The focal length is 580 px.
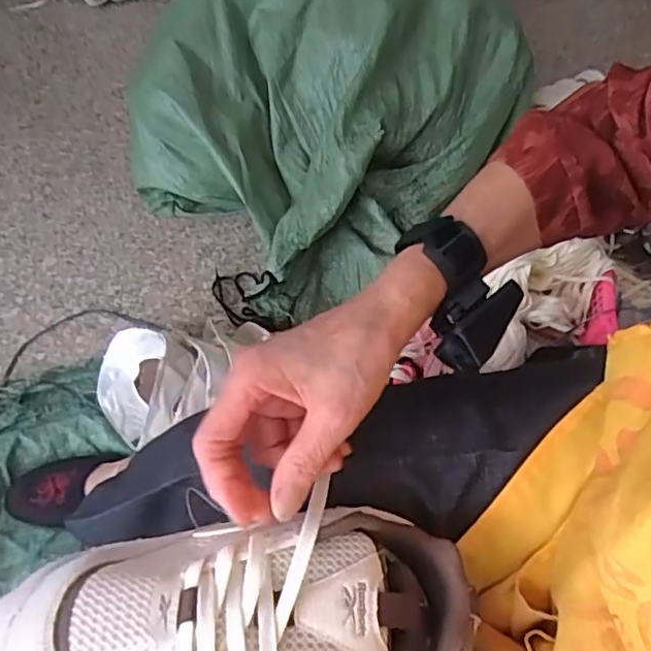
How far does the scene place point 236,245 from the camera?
3.326ft

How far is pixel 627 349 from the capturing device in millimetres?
310

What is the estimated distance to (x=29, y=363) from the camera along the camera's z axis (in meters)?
0.872

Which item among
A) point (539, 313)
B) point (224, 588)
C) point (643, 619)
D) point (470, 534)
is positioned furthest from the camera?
point (539, 313)

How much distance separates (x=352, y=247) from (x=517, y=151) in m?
0.531

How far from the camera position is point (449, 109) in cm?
86.8

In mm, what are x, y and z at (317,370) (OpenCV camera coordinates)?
(-4, 23, 310)

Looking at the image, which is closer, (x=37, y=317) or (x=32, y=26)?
(x=37, y=317)

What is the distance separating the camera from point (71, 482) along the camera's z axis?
2.413 feet

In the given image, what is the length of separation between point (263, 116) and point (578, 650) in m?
0.801

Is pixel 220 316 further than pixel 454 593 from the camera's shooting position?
Yes

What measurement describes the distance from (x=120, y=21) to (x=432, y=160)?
28.60 inches

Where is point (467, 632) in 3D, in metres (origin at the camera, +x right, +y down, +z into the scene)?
(0.072, 0.154, 0.305)

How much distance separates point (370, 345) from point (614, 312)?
2.034 feet

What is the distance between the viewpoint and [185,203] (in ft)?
3.321

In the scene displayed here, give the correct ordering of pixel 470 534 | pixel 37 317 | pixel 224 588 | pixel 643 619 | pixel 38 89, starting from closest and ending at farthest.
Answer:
pixel 643 619
pixel 224 588
pixel 470 534
pixel 37 317
pixel 38 89

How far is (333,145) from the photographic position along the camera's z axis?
0.830 meters

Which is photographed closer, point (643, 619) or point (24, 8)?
point (643, 619)

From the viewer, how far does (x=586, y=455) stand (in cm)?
37.0

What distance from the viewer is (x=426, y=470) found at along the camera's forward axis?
1.208 ft

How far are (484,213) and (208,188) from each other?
694mm

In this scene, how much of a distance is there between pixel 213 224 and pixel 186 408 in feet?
1.377

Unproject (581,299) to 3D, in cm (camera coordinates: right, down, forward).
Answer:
(38.4, -4.0, 85.2)
